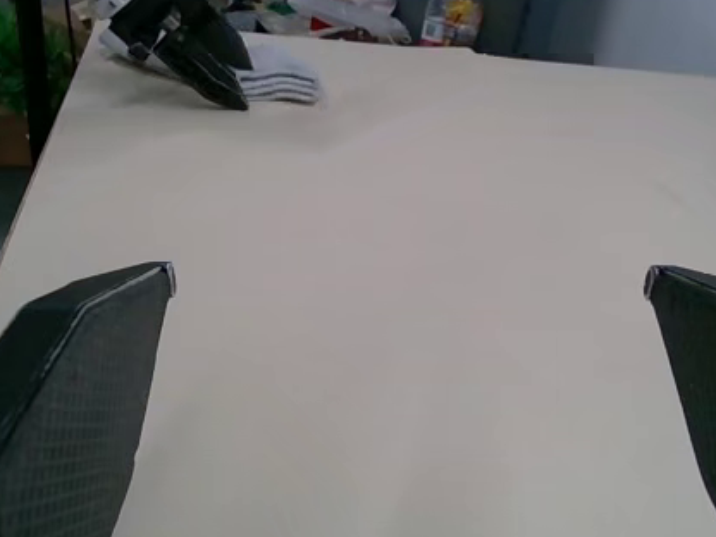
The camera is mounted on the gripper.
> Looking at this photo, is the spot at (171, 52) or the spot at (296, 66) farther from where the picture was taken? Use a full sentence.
Of the spot at (171, 52) and the spot at (296, 66), the more distant from the viewpoint is the spot at (296, 66).
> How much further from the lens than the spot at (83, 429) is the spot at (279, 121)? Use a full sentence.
Measured from the camera, the spot at (279, 121) sits behind the spot at (83, 429) by 16.2 in.
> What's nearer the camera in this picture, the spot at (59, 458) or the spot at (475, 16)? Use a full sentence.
From the camera's viewpoint, the closer of the spot at (59, 458) and the spot at (475, 16) is the spot at (59, 458).
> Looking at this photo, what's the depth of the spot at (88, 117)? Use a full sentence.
The camera is separated from the spot at (88, 117) by 17.7 in.
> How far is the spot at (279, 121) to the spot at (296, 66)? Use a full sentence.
Measured point to point, the spot at (279, 121) and the spot at (296, 66) are 2.1 in apart.
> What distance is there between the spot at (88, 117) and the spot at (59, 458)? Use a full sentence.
The straight-line distance between the spot at (88, 117) and the spot at (59, 458) is 16.8 in.
